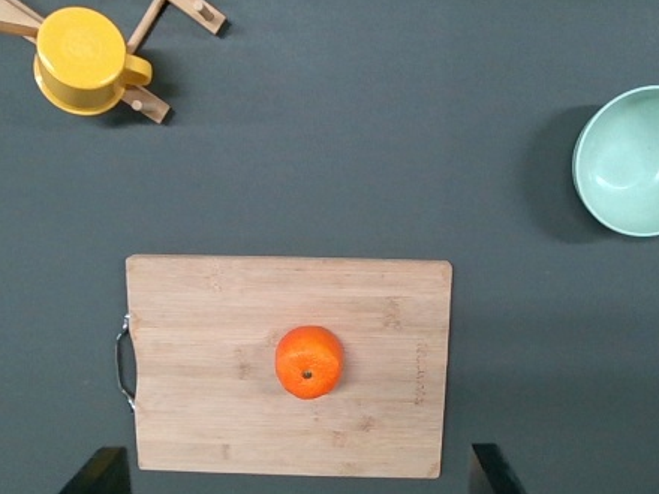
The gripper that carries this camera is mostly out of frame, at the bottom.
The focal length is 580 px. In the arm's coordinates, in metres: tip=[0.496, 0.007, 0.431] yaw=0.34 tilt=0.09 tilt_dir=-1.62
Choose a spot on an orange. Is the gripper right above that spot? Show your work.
Orange: at (309, 358)
Where the gripper would land: (343, 252)
Error right in the picture ≈ -0.032 m
Error up in the picture ≈ -0.091 m
Picture right, in the arm's axes = (cos(yaw), sin(yaw)) = (cos(0.34), sin(0.34)) = (0.943, 0.333)
Picture up, in the arm's axes = (-sin(yaw), cos(yaw)) = (-0.333, 0.943)
Move = error right × picture right + error up × picture up = -0.032 × (0.943, 0.333) + (-0.091) × (-0.333, 0.943) = (0.000, -0.096) m
Goal = tip + move = (0.496, 0.007) + (0.000, -0.096) = (0.496, -0.089) m
Distance to move = √(0.000² + (-0.096)²) = 0.096 m
Lined up (within 0.02 m)? 0.096 ≥ 0.02, so no
